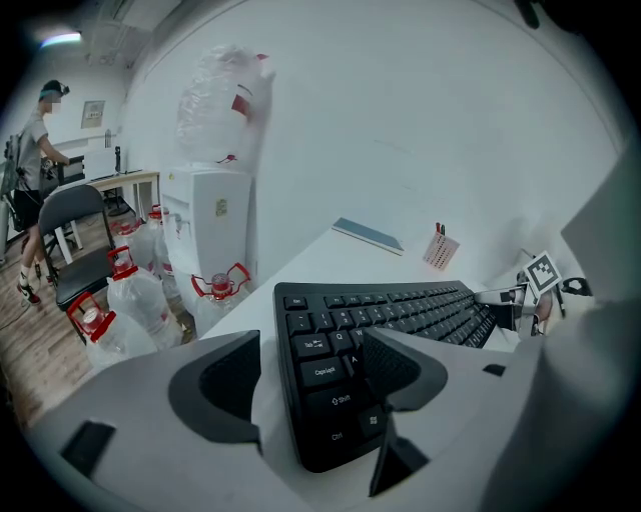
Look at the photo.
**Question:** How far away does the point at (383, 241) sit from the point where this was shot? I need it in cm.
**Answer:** 42.1

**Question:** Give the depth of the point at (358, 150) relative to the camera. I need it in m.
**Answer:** 0.442

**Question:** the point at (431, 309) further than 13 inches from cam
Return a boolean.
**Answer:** false

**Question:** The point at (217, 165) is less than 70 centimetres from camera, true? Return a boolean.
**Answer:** true

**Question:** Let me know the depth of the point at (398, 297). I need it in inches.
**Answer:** 5.3

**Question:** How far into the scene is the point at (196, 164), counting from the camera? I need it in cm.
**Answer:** 40.4

